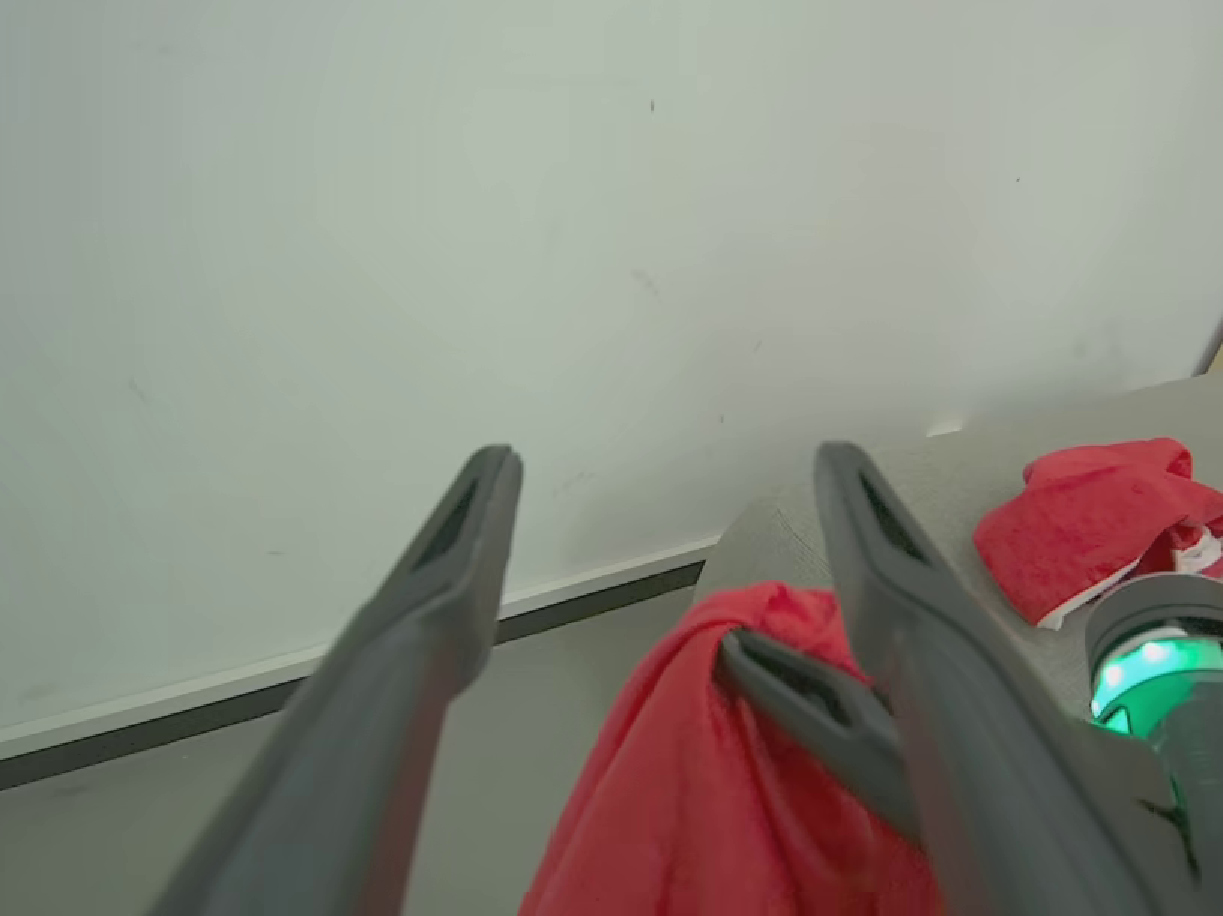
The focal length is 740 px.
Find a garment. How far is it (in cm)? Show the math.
Pixel: (1112, 515)
Endpoints: (984, 562), (1216, 489)
Size in pixels = √((1216 − 984)² + (562 − 489)²) = 243 px
Real size ≈ 16.6 cm
Distance = focal length × real size ÷ size in pixels = 740 × 16.6 ÷ 243 = 50.6 cm
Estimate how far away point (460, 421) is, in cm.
69.8
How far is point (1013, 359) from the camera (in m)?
1.15
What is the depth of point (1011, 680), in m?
0.07
